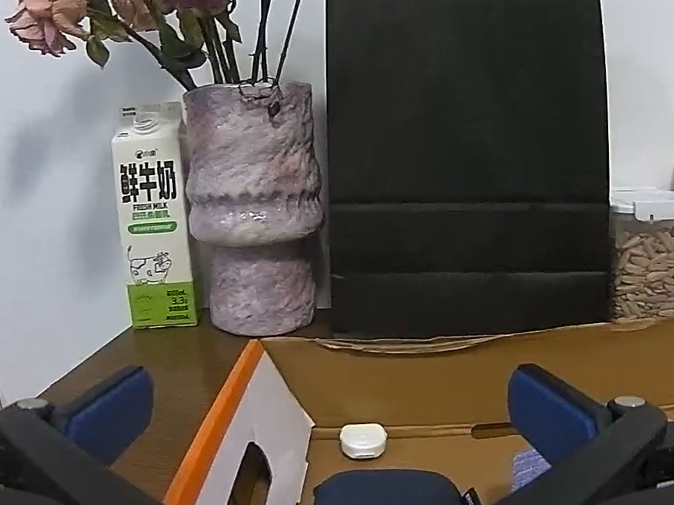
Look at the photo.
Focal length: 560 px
Is the open cardboard box at <485, 367> neither left of the centre nor in the exact middle of the photo?
=> yes
After mirroring the image top-to-bottom, is the open cardboard box at <485, 367> on the left or right side?
=> right
Of two statements, 'the milk carton at <153, 218> is left of the centre' and 'the milk carton at <153, 218> is right of the centre', which is true, the second or the first?
=> the first
